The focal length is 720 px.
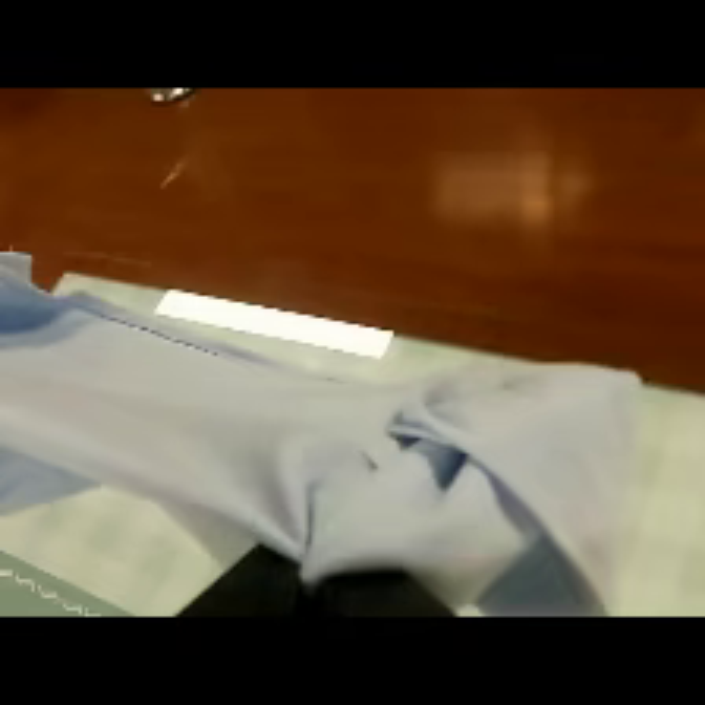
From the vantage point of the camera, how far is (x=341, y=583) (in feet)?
0.50
